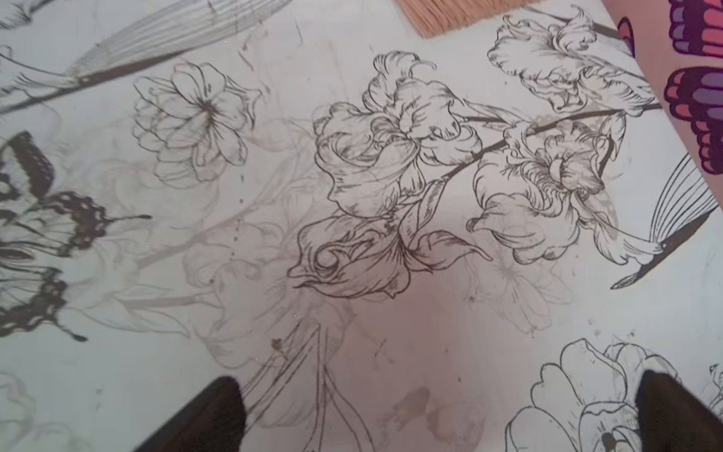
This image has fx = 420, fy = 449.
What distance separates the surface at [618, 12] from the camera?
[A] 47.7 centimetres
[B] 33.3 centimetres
[B] 33.3 centimetres

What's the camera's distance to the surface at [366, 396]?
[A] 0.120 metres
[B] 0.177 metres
[B] 0.177 metres

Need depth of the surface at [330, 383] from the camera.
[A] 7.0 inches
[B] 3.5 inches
[A] 7.0 inches

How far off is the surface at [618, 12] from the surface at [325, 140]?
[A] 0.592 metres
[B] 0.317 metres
[B] 0.317 metres

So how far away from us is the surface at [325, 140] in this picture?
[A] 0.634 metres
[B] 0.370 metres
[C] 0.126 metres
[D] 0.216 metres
[D] 0.216 metres

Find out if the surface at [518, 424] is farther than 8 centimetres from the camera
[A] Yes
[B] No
[A] Yes

